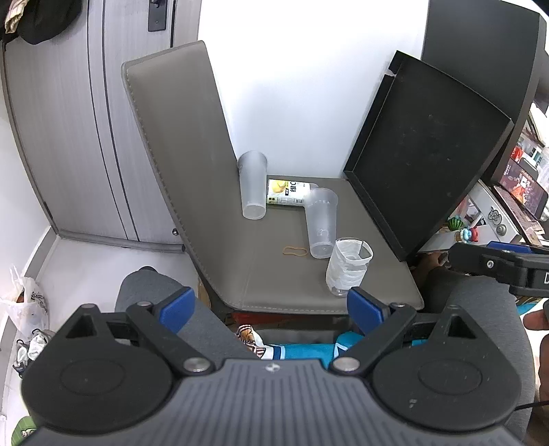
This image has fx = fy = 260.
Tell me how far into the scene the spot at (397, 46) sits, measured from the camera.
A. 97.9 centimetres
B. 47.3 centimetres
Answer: B.
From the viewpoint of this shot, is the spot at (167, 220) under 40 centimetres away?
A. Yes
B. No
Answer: B.
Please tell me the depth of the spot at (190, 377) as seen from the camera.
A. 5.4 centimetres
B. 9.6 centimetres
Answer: A.
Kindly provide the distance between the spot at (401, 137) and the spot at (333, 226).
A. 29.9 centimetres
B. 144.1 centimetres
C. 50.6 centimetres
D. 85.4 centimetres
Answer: A.
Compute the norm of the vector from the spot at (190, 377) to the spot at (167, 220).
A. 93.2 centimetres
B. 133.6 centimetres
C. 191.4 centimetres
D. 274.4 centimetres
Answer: A.
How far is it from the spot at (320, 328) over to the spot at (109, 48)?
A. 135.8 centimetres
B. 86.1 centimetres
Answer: B.
